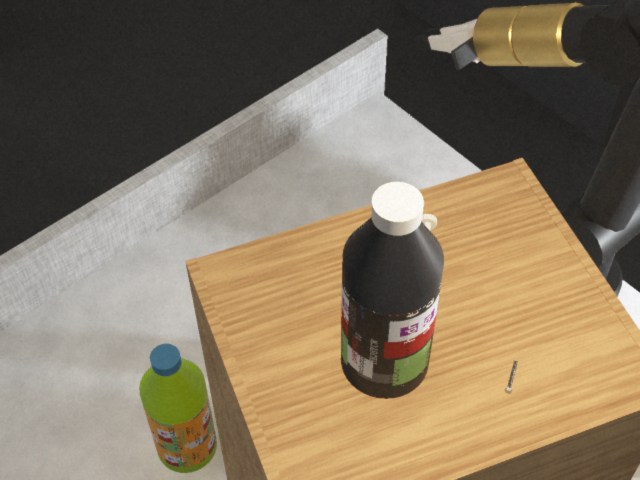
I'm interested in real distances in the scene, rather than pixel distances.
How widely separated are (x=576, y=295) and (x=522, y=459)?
141 mm

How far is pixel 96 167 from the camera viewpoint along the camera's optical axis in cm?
265.7

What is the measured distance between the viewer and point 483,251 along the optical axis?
79.1cm

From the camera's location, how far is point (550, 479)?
2.457 feet

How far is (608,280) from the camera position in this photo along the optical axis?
1.250 meters

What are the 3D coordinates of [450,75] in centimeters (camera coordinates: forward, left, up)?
(285.7, -36.8, 46.4)

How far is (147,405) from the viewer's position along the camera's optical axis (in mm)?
1034

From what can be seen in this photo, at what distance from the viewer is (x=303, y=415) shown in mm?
706

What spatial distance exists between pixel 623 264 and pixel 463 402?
185.3 centimetres

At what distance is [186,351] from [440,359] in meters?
0.562

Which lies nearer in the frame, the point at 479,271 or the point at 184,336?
the point at 479,271

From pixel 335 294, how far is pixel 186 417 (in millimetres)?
341

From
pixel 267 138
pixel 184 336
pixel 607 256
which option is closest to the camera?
pixel 607 256

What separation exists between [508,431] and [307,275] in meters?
0.192

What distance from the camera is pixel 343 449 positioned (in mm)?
690

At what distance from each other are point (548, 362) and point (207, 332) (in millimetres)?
259

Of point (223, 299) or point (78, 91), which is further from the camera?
point (78, 91)

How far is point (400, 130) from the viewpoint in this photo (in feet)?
4.776

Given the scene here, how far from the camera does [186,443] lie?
108.2 cm

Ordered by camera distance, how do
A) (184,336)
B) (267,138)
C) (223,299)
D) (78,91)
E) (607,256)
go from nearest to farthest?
1. (223,299)
2. (607,256)
3. (184,336)
4. (267,138)
5. (78,91)

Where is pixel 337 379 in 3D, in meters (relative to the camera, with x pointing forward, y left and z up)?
(0.723, -0.012, -0.100)

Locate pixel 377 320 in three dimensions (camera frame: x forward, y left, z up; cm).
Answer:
(63.6, -3.6, -5.1)
